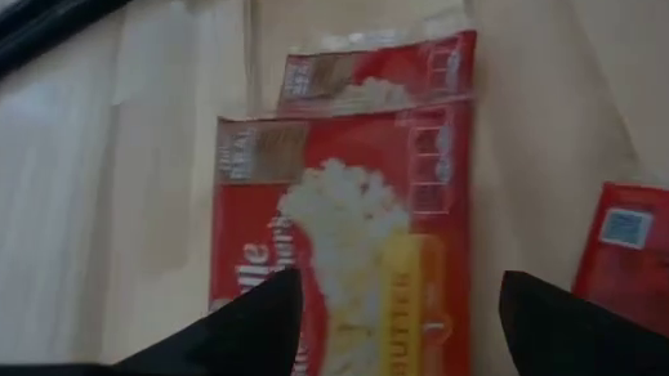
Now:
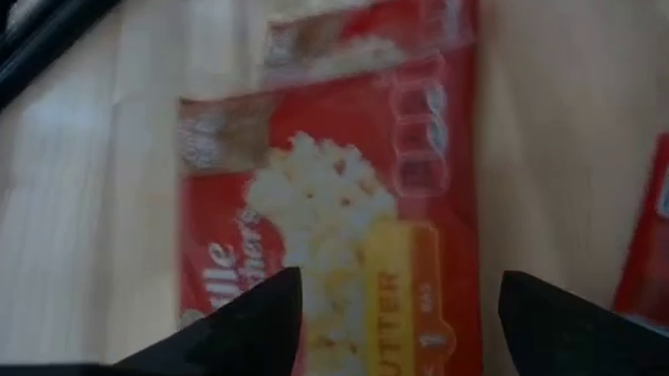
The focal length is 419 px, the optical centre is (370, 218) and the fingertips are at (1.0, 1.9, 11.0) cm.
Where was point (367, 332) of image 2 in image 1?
[381, 319]
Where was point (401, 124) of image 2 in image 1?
[415, 157]
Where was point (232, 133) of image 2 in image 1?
[267, 152]
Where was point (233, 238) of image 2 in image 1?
[267, 240]
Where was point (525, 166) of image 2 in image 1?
[503, 196]
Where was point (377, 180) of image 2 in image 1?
[395, 201]
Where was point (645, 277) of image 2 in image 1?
[590, 286]
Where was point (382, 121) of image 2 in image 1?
[400, 154]
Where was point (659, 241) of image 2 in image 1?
[600, 260]
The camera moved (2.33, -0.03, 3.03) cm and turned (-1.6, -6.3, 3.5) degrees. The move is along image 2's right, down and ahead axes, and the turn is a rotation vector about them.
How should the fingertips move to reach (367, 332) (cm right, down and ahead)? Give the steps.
In image 1: (381, 319)
Lens distortion: small
Corrected for the turn = (381, 319) rotated by (1.6, 6.3, -3.5) degrees = (433, 305)
Disparity in x = 433 - 367 = 66 px
Pixels from centre = 433 - 370 = 63 px
Depth = (focal length * move right - pixels from centre * move ahead) / disparity = (419 * 2.33 - 63 * 3.03) / 66 = (976.27 - 190.89) / 66 = 785.38 / 66 = 11.9 cm
Right of the camera = (x - centre x) * depth / focal length = (367 - 370) * 11.9 / 419 = -0.1 cm
Down from the camera = (y - centre y) * depth / focal length = (332 - 218) * 11.9 / 419 = 3.2 cm
From the fingertips = (right, down, depth) - fingertips = (-0.1, 3.2, 11.9) - (1.0, 1.9, 11.0) = (-1.1, 1.3, 0.9) cm
Is that point where the fingertips would close? maybe
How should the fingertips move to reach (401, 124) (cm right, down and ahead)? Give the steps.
In image 1: (415, 157)
Lens distortion: small
Corrected for the turn = (415, 157) rotated by (1.6, 6.3, -3.5) degrees = (458, 140)
Disparity in x = 458 - 401 = 57 px
Pixels from centre = 458 - 370 = 88 px
Depth = (focal length * move right - pixels from centre * move ahead) / disparity = (419 * 2.33 - 88 * 3.03) / 57 = (976.27 - 266.64) / 57 = 709.63 / 57 = 12.4 cm
Right of the camera = (x - centre x) * depth / focal length = (401 - 370) * 12.4 / 419 = 0.9 cm
Down from the camera = (y - centre y) * depth / focal length = (124 - 218) * 12.4 / 419 = -2.8 cm
From the fingertips = (right, down, depth) - fingertips = (0.9, -2.8, 12.4) - (1.0, 1.9, 11.0) = (-0.1, -4.7, 1.4) cm
Is that point where the fingertips would close? no
